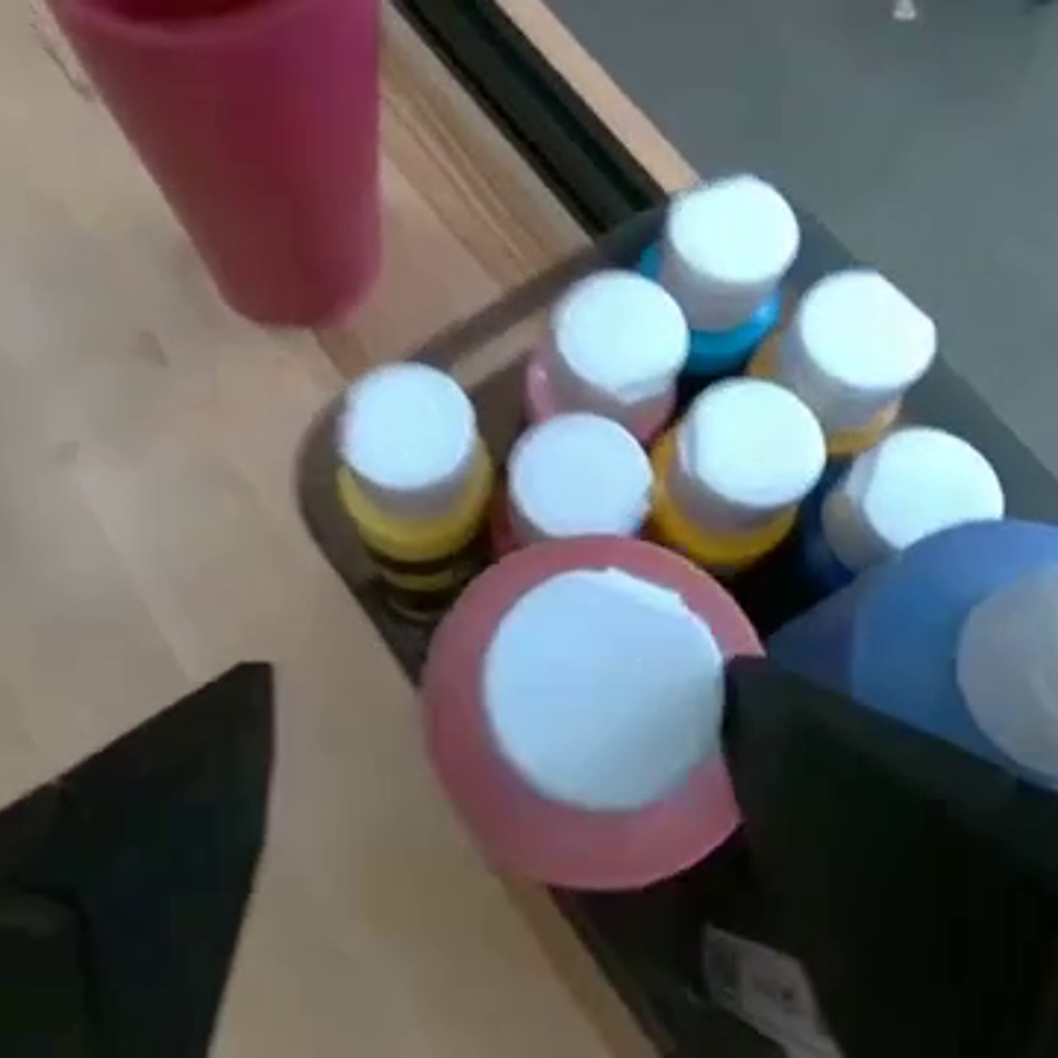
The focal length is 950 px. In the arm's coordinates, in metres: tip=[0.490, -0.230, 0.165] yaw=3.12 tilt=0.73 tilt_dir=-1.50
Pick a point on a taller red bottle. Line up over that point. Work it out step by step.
Taller red bottle: pixel (598, 706)
Spot straight below the gripper: (517, 696)
Error right in the image ≈ 0.009 m
Error up in the image ≈ -0.001 m
Image right, in the arm's axes = (cos(yaw), sin(yaw)) = (cos(3.12), sin(3.12)) = (-1.000, 0.022)
Image up, in the arm's axes = (-sin(yaw), cos(yaw)) = (-0.022, -1.000)
Move = error right · image right + error up · image up = 0.009 · (-1.000, 0.022) + (-0.001) · (-0.022, -1.000) = (-0.009, 0.001) m
Target = tip + move = (0.490, -0.230) + (-0.009, 0.001) = (0.481, -0.229) m
Length of the move = √((-0.009)² + 0.001²) = 0.009 m
Lined up before the move (within 0.02 m)? 0.009 < 0.02, so yes
